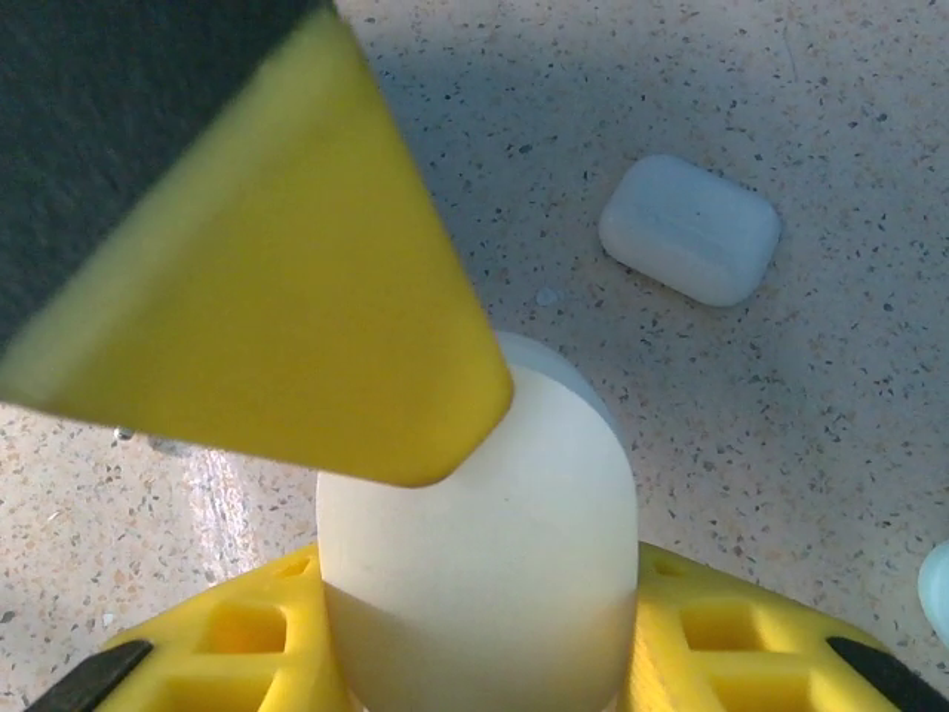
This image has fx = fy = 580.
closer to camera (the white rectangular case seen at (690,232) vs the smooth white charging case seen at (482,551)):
smooth white charging case
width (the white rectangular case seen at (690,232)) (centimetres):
5.9
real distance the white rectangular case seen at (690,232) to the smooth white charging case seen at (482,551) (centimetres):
16.5
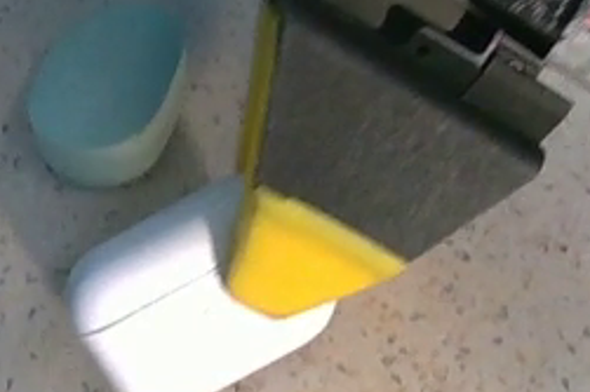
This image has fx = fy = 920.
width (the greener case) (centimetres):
4.3
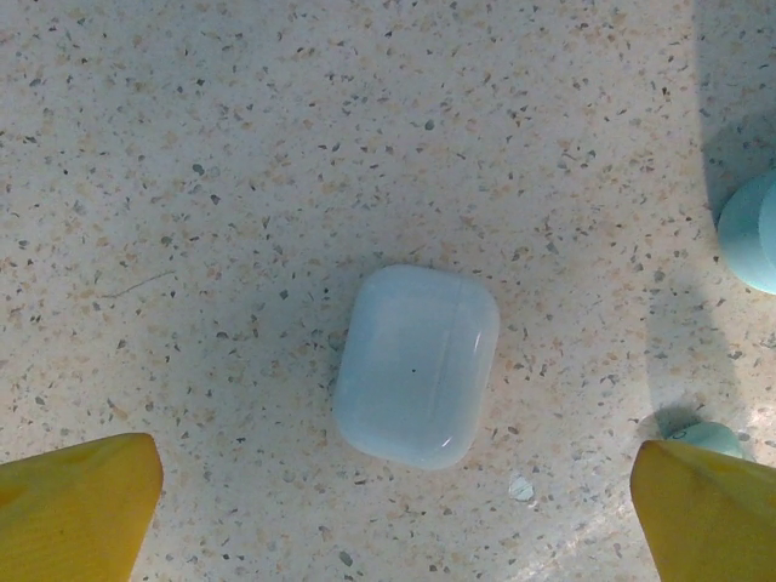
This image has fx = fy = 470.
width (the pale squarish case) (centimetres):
4.4
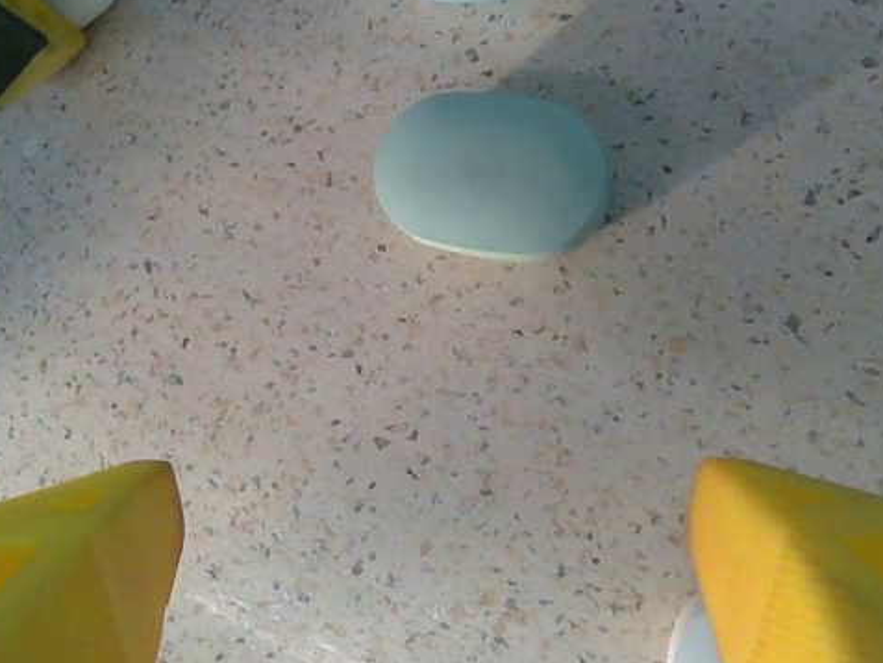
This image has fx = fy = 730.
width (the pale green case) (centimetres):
4.2
